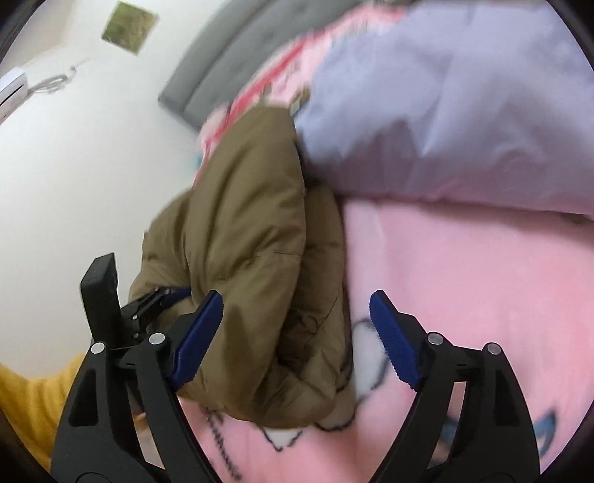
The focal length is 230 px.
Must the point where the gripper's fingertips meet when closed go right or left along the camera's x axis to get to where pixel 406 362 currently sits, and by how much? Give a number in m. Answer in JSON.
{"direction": "right", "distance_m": 0.041}

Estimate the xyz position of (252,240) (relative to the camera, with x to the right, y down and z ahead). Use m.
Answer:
(-0.030, 0.003, 0.164)

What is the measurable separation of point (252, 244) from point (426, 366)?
0.440ft

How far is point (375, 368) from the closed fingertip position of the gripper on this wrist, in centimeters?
11.2

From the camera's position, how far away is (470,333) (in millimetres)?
126

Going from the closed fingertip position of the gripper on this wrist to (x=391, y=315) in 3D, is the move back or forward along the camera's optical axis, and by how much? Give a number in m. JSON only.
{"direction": "back", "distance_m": 0.037}

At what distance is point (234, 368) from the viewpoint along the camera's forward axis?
5.29 inches

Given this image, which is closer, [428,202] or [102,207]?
[428,202]

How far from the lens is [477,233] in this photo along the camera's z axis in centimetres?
15.0

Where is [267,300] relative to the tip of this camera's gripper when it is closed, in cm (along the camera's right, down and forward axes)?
(-1.9, 0.6, 2.0)

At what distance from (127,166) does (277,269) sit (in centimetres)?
158.1

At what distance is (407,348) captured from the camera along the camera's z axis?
0.07 m

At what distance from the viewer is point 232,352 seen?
138 mm

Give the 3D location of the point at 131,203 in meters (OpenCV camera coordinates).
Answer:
(-0.980, -0.204, 1.123)

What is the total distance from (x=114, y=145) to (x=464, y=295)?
1.84m

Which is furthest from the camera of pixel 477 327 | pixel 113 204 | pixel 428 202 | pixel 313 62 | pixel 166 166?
pixel 166 166

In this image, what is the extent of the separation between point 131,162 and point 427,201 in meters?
1.67

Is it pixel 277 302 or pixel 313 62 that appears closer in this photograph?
pixel 277 302

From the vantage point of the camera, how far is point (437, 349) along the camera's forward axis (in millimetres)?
66

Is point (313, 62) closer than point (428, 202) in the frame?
No

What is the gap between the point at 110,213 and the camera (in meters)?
0.99

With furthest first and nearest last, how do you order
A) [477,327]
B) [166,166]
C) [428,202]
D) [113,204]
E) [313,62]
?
[166,166], [113,204], [313,62], [428,202], [477,327]

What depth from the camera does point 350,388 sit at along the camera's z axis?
0.560ft

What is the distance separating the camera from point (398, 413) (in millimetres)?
133

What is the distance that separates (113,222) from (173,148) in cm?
83.0

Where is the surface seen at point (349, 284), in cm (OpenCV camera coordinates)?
(5.7, 4.8, 22.7)

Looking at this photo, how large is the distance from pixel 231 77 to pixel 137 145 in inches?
33.52
